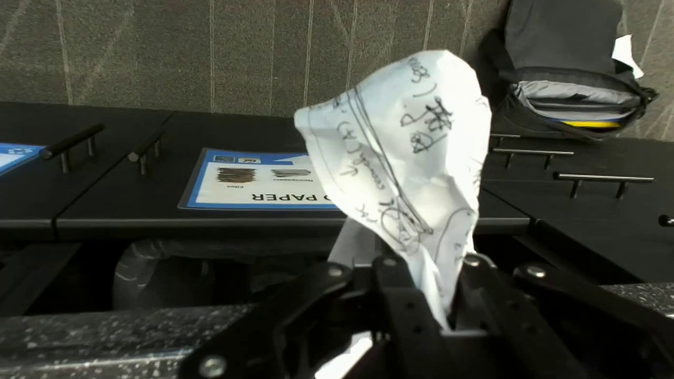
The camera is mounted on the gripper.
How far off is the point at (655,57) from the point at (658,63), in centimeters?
About 2.5 cm apart.
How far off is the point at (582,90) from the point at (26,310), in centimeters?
About 108.4 cm apart.
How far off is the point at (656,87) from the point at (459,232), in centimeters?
About 147.2 cm apart.
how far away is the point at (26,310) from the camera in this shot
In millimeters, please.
242 mm.
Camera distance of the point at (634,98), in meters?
The camera is 0.954 m from the point at (634,98).
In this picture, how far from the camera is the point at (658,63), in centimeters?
It's roughly 117.4 cm from the lens.
